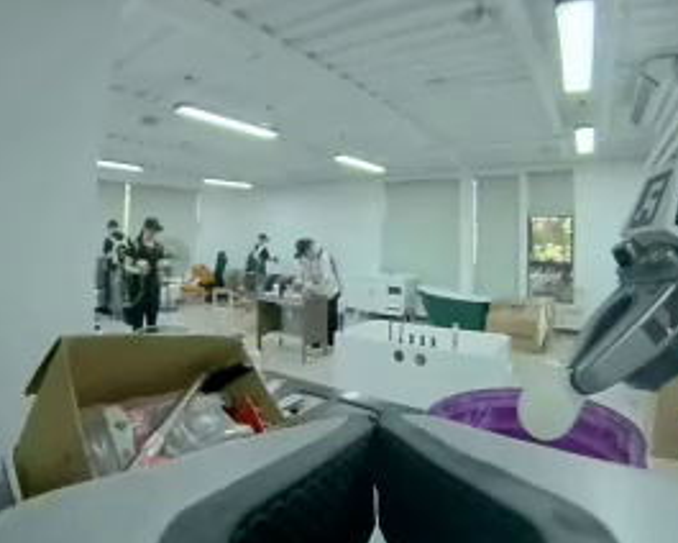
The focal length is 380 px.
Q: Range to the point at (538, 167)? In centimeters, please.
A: The point at (538, 167) sits about 449.4 centimeters away.
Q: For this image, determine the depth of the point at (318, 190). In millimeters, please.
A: 5301 millimeters or so.
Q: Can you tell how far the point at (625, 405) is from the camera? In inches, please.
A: Around 111.5 inches.
